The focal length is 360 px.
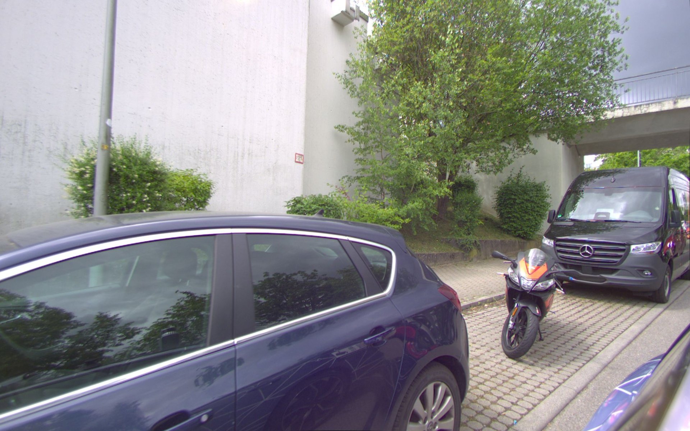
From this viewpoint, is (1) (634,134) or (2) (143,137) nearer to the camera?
(2) (143,137)

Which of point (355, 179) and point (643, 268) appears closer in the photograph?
point (643, 268)

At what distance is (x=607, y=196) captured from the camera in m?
8.21

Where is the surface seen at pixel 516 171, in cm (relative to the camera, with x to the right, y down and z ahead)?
(733, -160, 1481)

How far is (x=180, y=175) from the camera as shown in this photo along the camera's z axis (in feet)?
18.3

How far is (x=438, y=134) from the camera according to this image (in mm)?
10837

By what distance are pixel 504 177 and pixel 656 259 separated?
1249 centimetres

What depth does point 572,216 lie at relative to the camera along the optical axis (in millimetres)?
7271

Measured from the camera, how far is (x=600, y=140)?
58.4 ft

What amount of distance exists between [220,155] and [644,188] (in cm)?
895

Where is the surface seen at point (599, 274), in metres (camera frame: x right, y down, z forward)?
(4.60, 1.08, 6.32)

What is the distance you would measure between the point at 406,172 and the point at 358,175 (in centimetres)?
157

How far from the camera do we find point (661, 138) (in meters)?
16.6

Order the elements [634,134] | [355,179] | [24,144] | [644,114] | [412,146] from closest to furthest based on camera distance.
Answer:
[24,144], [412,146], [355,179], [644,114], [634,134]

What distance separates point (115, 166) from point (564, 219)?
26.2ft

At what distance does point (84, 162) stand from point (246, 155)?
326 centimetres

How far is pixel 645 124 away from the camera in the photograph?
14757 mm

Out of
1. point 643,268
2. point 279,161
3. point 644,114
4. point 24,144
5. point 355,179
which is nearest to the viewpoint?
point 24,144

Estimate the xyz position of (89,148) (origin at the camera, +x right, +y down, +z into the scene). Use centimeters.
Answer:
(-320, -77, 456)

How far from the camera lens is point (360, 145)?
477 inches

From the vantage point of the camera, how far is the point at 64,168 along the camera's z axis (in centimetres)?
462

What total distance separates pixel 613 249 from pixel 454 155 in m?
5.12
